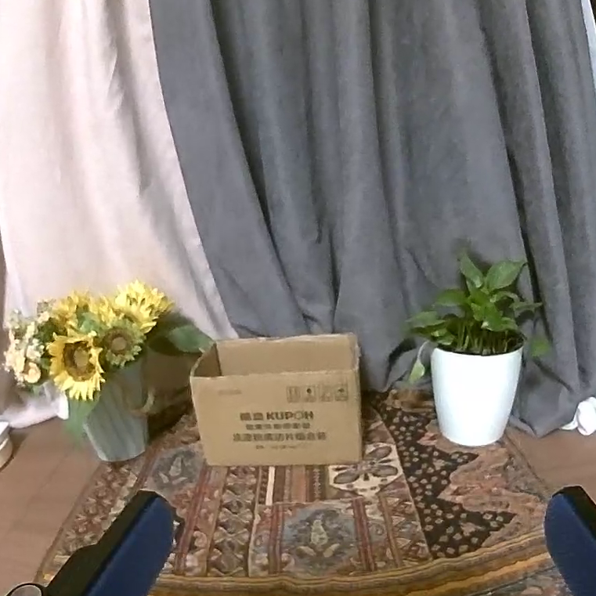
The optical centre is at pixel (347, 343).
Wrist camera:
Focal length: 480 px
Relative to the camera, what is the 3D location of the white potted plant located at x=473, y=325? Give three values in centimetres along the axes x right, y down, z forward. (16.8, -4.5, 68.2)
